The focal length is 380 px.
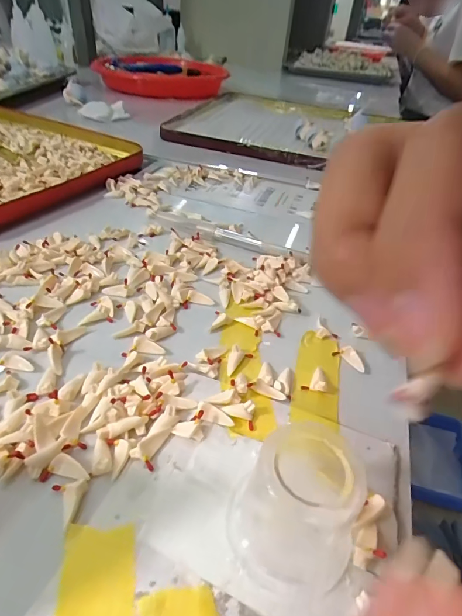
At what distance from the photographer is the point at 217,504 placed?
0.398 feet

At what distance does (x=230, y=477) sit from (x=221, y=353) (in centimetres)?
6.2

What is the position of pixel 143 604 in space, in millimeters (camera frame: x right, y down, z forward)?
(-23, 79, 101)

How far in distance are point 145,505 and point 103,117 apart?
0.470m

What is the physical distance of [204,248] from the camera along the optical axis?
24.6 cm

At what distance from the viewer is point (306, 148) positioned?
425 mm

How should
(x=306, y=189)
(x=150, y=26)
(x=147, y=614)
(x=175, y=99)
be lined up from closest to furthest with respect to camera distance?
(x=147, y=614)
(x=306, y=189)
(x=175, y=99)
(x=150, y=26)

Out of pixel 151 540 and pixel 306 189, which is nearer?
pixel 151 540

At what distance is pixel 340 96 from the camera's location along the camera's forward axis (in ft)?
3.010

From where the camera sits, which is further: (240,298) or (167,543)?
(240,298)

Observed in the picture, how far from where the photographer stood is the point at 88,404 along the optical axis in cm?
14.8

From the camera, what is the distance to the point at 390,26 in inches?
45.12

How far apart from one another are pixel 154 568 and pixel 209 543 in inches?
0.65

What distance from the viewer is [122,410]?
0.144 metres

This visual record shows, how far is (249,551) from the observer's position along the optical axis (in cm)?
11.0

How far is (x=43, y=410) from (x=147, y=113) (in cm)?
53.8

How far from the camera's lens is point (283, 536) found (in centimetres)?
11.4

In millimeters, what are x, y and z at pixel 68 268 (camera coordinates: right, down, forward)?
(-95, -23, 222)

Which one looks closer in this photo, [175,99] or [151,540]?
[151,540]

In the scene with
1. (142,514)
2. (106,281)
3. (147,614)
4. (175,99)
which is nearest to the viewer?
(147,614)

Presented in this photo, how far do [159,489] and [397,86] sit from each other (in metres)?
1.028

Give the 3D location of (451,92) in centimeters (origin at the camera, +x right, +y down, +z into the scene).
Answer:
(67.8, -66.3, 116.8)

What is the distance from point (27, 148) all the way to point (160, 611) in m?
0.391
